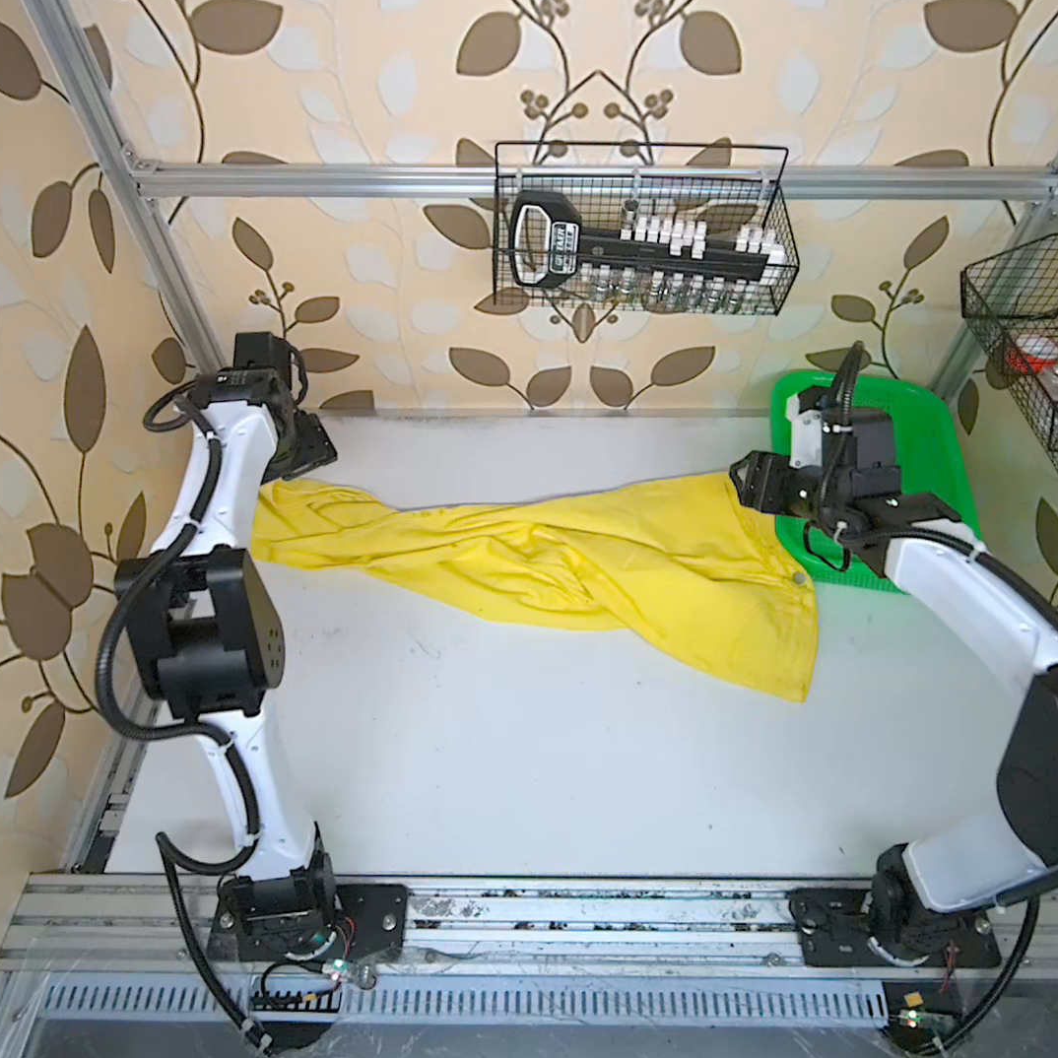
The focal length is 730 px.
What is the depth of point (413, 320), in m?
1.12
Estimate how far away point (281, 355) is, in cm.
78.1
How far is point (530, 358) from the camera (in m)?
1.18
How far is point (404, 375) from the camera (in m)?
1.19
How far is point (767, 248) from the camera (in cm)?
84.1
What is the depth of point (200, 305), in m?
1.10
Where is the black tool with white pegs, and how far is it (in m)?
(551, 243), 0.858 m
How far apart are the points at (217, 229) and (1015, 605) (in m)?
1.03
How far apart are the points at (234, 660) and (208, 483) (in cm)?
14.3
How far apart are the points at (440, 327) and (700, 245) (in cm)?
45.6
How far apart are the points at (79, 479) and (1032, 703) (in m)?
0.97
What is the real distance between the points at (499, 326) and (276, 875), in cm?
78.7
